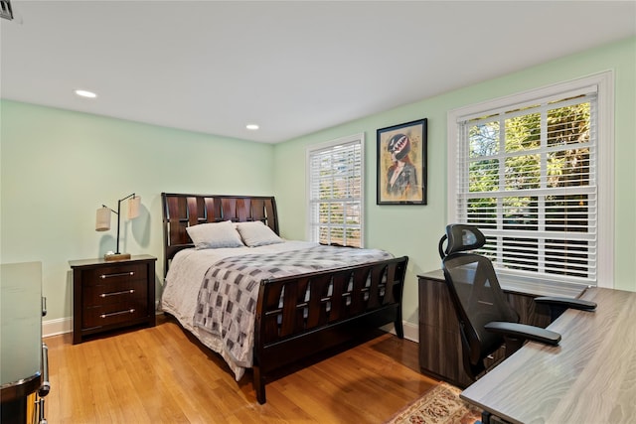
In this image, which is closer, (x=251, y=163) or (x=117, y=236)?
(x=117, y=236)

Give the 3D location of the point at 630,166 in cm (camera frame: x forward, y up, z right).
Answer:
(201, 29, 200)

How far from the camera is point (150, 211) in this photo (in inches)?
154

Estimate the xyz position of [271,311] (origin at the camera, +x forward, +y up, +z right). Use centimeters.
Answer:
(219, -69, -32)

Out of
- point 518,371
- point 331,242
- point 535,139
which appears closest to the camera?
point 518,371

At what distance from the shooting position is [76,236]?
3406 mm

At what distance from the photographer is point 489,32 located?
1942mm

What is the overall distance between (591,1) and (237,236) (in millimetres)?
3680

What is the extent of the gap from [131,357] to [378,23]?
10.6 feet

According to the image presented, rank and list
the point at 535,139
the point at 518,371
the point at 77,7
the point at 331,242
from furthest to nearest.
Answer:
the point at 331,242
the point at 535,139
the point at 77,7
the point at 518,371

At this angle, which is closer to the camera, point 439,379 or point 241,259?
point 439,379

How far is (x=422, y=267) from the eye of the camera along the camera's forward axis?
10.1ft

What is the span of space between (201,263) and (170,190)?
4.79ft

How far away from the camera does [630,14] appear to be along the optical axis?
5.85ft

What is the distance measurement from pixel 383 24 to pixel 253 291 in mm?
1893

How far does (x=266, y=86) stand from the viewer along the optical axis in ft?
9.05

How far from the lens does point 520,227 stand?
8.27 ft

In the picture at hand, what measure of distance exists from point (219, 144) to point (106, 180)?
1.46 meters

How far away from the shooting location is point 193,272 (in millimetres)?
3145

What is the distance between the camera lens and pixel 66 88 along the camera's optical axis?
109 inches

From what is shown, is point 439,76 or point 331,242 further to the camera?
point 331,242

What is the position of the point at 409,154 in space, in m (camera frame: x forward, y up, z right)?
(3.21, 0.59, 0.94)

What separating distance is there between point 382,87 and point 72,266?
334cm
